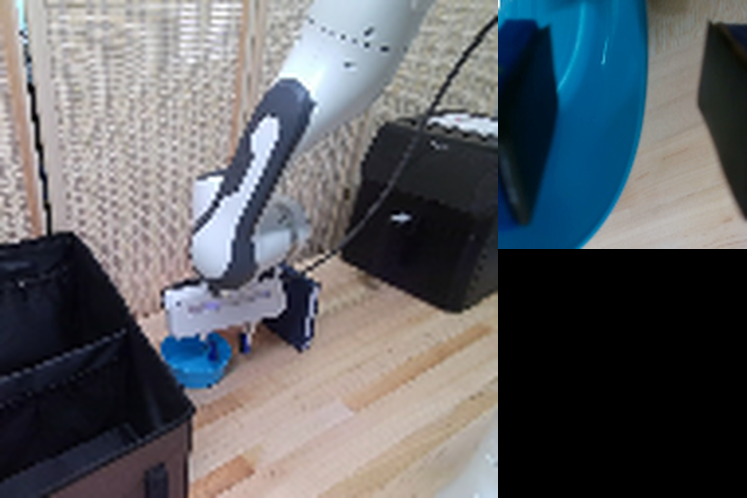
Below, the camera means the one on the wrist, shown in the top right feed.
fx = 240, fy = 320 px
Please tell me the depth of the blue bowl at (x=590, y=127) as seen from the camera. In cm, please.
Answer: around 7.7 cm
the depth at the spot at pixel (x=677, y=135) (cm)?
Answer: around 11.8 cm
From the camera, how far is the spot at pixel (x=656, y=102) (cm)?
Answer: around 10.7 cm
